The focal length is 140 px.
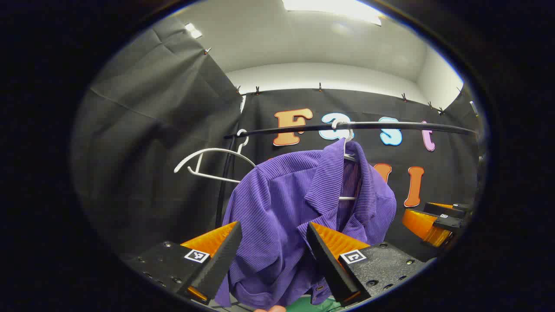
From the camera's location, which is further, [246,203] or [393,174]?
[393,174]

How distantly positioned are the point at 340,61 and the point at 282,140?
2.103m

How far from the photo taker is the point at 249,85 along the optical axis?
83.45 inches

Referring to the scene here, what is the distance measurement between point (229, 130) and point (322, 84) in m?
0.895

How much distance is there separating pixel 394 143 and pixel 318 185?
76.4cm

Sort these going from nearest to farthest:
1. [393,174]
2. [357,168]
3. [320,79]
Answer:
[357,168], [393,174], [320,79]

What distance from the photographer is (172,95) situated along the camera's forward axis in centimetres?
45.4

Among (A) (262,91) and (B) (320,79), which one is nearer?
(A) (262,91)

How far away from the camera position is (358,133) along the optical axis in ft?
2.410

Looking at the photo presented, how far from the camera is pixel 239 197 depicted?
21.0cm

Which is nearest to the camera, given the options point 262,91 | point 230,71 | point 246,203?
point 246,203

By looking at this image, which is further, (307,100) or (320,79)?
(320,79)

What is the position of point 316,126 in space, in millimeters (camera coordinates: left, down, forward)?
(-95, -87, 319)

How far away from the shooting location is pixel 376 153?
655 millimetres

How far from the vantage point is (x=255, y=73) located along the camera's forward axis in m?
2.192

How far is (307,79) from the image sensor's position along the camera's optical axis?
5.956ft

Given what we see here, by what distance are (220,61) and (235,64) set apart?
1.026 ft

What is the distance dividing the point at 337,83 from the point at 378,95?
1.018 m

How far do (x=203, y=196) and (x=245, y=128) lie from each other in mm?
668

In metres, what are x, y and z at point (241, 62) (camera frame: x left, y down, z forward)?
(0.689, -2.076, 1.978)

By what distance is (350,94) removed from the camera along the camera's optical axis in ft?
2.849

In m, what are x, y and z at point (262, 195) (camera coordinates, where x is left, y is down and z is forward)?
(0.024, 0.067, 0.211)

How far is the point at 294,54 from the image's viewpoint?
168.0cm
